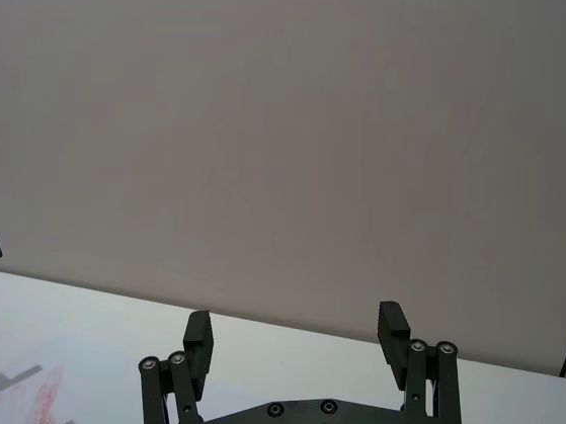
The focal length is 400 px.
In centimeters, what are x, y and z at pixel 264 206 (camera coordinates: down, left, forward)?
(-0.5, 1.8, 40.7)

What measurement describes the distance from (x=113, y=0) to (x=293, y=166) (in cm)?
21.8

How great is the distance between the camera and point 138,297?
0.507 m

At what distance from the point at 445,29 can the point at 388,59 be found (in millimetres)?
48

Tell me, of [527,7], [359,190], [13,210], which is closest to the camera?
[527,7]

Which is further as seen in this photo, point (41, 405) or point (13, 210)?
point (13, 210)

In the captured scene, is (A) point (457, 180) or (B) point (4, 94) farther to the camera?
(B) point (4, 94)

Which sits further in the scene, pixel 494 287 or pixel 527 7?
pixel 494 287

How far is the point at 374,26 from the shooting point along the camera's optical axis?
32.0cm

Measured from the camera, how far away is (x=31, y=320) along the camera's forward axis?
0.451 meters

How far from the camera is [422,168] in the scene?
0.352 metres

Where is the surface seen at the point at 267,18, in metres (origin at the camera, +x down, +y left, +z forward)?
(-0.162, 0.013, 0.334)

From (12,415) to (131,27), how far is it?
0.357 metres

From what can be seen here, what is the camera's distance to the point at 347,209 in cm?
38.7

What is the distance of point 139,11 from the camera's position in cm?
35.3

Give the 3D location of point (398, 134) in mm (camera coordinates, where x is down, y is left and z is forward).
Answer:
(-68, -100, 345)

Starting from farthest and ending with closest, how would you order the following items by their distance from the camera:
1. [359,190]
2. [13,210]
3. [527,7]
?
[13,210], [359,190], [527,7]

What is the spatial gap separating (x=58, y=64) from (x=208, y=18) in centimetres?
16.9

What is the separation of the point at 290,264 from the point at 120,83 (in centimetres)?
24.9

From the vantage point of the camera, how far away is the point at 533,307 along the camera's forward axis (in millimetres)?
387

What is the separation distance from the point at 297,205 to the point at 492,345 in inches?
10.15

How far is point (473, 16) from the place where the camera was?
304mm

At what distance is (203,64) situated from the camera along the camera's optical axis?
358 mm
